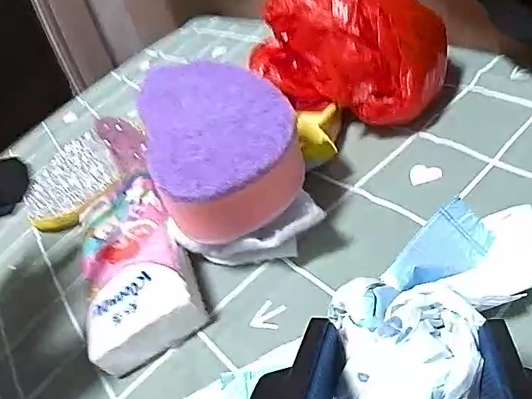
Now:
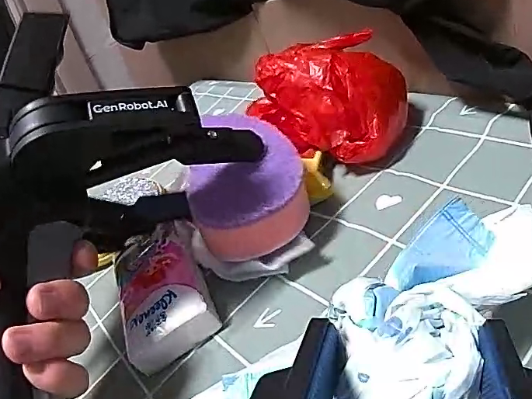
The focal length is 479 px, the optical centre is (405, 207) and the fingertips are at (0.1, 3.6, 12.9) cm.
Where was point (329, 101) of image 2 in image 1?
[354, 47]
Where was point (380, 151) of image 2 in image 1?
[413, 112]
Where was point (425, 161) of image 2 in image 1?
[469, 129]
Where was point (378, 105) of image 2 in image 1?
[414, 57]
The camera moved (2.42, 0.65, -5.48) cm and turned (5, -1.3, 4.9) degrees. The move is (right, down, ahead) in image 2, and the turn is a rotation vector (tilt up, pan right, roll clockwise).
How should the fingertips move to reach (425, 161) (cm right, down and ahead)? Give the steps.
In image 1: (469, 129)
Lens distortion: small
Corrected for the turn = (469, 129) rotated by (-5, 1.3, -4.9) degrees = (474, 166)
Parallax in x = 474 - 425 = 49 px
Pixels from centre = 474 - 405 = 69 px
Depth = (focal length * move right - pixels from centre * move ahead) / parallax = (479 * 2.42 - 69 * (-5.48)) / 49 = (1159.18 - (-378.12)) / 49 = 1537.3 / 49 = 31.4 cm
Right of the camera = (x - centre x) * depth / focal length = (425 - 405) * 31.4 / 479 = 1.3 cm
Down from the camera = (y - centre y) * depth / focal length = (161 - 207) * 31.4 / 479 = -3.0 cm
Offset = (right, down, depth) - fingertips = (1.3, -3.0, 31.4) - (0.1, 3.6, 12.9) = (1.2, -6.6, 18.5) cm
Between the fingers? no
